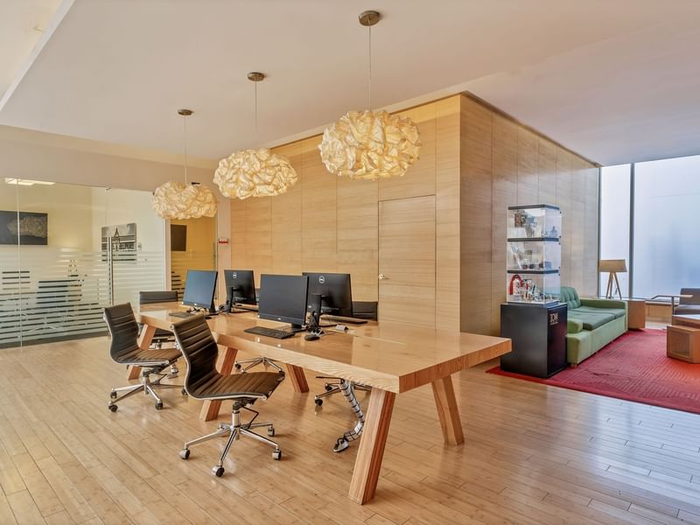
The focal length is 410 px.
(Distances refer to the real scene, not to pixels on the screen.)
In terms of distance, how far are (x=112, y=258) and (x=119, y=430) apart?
493 centimetres

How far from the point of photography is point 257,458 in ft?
9.75

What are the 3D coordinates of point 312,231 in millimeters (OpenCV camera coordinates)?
(-656, -548, 7270)

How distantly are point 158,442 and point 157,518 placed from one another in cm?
105

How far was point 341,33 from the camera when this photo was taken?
3.54 metres

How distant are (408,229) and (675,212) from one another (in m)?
6.97

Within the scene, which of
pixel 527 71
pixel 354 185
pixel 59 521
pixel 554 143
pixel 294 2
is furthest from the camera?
pixel 554 143

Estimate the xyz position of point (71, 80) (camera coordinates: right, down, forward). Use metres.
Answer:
(-3.01, -1.97, 4.45)

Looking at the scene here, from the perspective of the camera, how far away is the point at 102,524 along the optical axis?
2.25 meters

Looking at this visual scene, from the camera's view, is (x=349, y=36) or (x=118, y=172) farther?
(x=118, y=172)

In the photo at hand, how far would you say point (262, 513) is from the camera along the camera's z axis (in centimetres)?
234

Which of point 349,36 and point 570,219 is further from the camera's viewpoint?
point 570,219

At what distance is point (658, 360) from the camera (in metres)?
5.75

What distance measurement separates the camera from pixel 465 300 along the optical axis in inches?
211

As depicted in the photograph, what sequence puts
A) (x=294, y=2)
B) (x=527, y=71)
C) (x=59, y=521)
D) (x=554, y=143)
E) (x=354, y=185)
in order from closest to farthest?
(x=59, y=521)
(x=294, y=2)
(x=527, y=71)
(x=354, y=185)
(x=554, y=143)

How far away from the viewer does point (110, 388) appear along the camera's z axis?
15.0 feet

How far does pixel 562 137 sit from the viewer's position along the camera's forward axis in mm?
7395

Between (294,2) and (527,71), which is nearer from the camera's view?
(294,2)

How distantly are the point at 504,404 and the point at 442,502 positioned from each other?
1879mm

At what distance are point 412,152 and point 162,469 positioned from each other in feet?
9.77

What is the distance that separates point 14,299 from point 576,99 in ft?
29.1

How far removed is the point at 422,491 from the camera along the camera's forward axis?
8.35 feet

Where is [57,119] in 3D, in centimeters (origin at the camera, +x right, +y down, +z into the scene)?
(-405, -198, 569)
